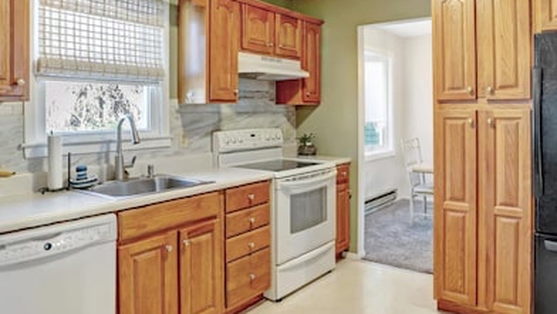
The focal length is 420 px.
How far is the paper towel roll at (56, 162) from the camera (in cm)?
234.6
